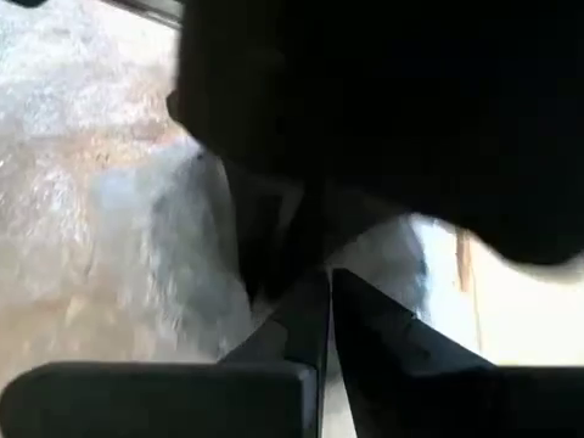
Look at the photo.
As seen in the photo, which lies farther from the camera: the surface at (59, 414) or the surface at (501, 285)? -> The surface at (501, 285).
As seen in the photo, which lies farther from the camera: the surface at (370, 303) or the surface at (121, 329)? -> The surface at (121, 329).
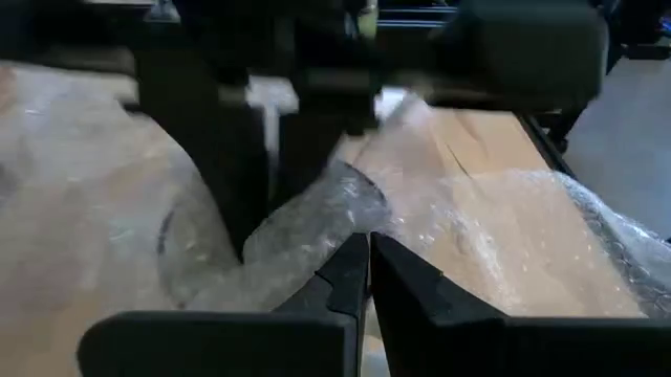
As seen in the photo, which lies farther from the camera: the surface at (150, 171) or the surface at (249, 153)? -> The surface at (150, 171).
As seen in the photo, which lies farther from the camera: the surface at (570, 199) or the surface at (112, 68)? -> The surface at (570, 199).
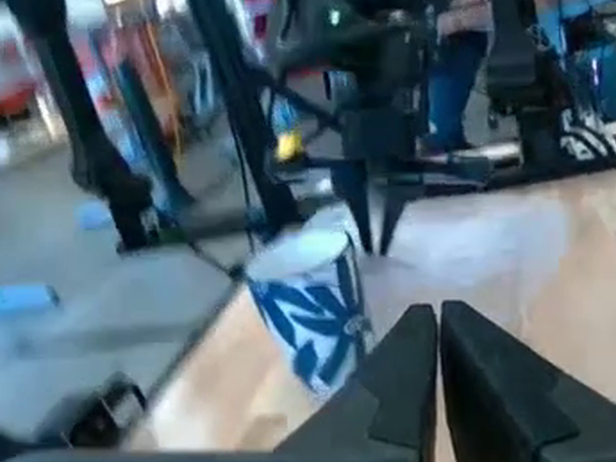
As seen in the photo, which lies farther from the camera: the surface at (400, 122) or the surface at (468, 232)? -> The surface at (468, 232).
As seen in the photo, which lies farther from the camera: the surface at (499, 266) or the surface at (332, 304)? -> The surface at (499, 266).
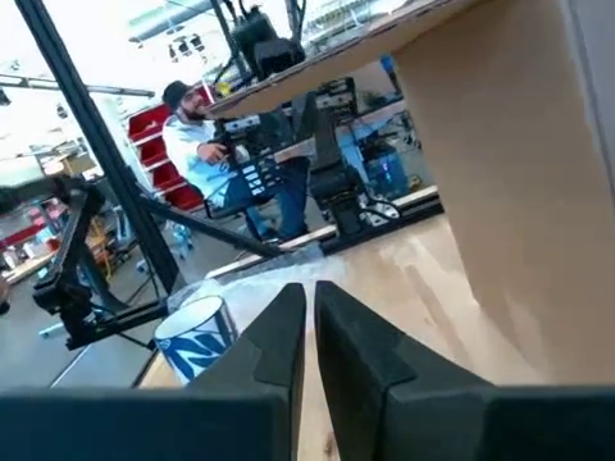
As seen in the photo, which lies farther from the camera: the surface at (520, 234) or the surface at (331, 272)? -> The surface at (331, 272).
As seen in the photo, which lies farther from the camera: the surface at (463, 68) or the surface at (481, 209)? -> The surface at (481, 209).
